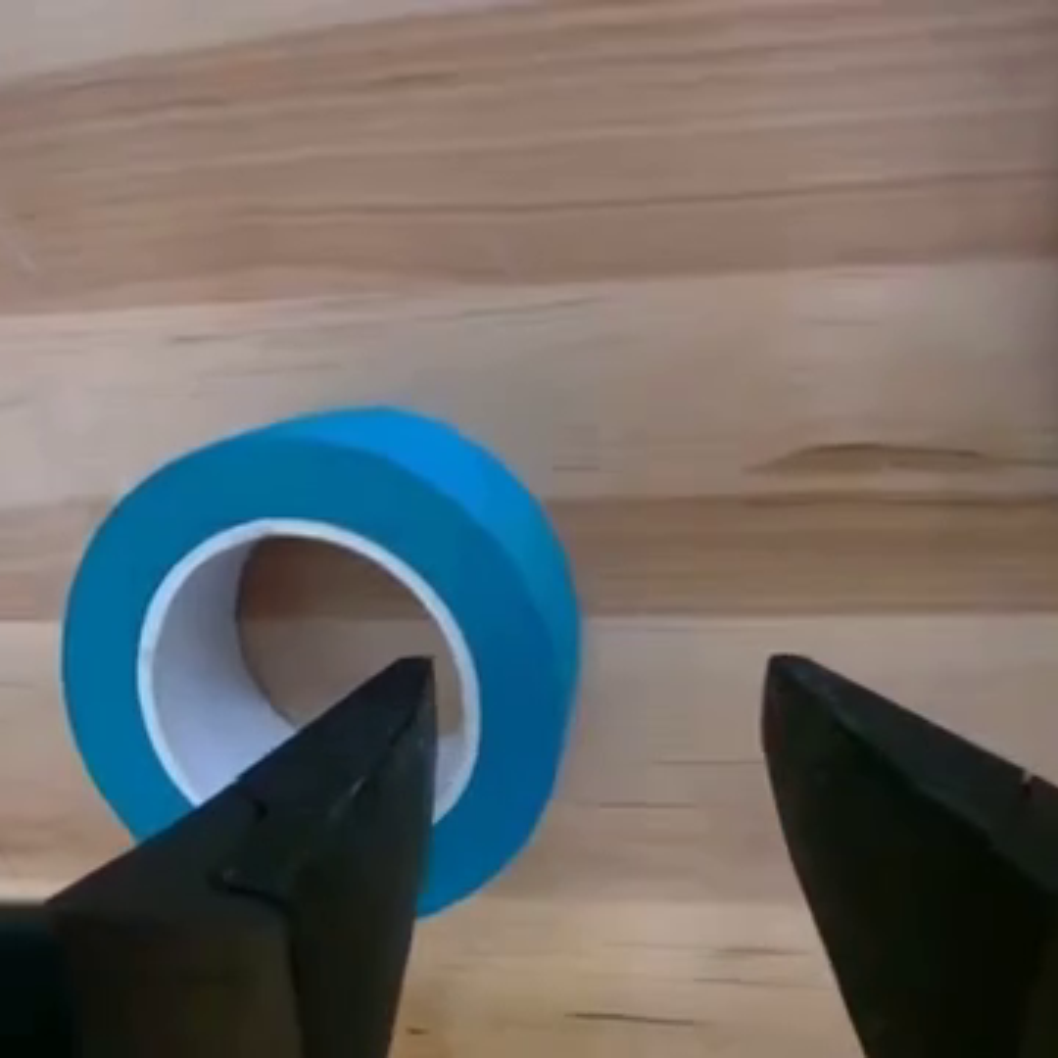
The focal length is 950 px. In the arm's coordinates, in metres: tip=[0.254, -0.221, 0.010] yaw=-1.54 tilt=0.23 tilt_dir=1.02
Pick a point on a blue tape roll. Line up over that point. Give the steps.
Blue tape roll: pixel (365, 480)
Spot straight below the gripper: (626, 636)
Gap right in the picture ≈ -0.026 m
Gap up in the picture ≈ 0.025 m
Picture right, in the arm's axes = (cos(yaw), sin(yaw)) = (cos(-1.54), sin(-1.54)) = (0.031, -1.000)
Picture up, in the arm's axes = (-sin(yaw), cos(yaw)) = (1.000, 0.031)
Move = gap right * picture right + gap up * picture up = -0.026 * (0.031, -1.000) + 0.025 * (1.000, 0.031) = (0.024, 0.027) m
Goal = tip + move = (0.254, -0.221) + (0.024, 0.027) = (0.278, -0.194) m
Distance to move = sqrt(0.024^2 + 0.027^2) = 0.036 m
Lined up before the move (within 0.02 m)? 0.036 >= 0.02, so no
